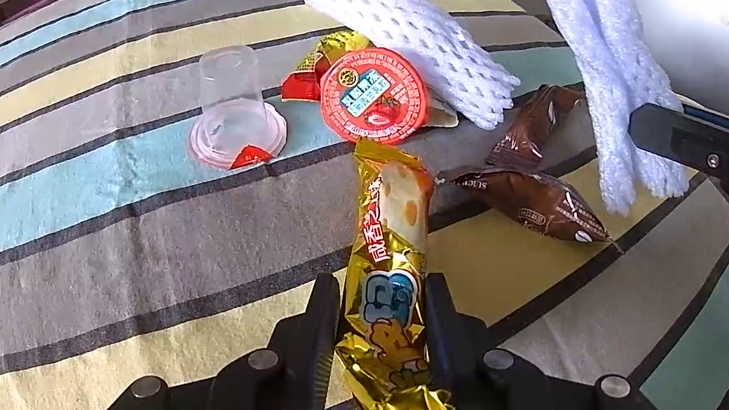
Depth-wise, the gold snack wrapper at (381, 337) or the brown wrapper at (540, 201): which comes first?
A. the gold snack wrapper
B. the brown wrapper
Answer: A
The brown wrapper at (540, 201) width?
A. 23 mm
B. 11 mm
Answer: A
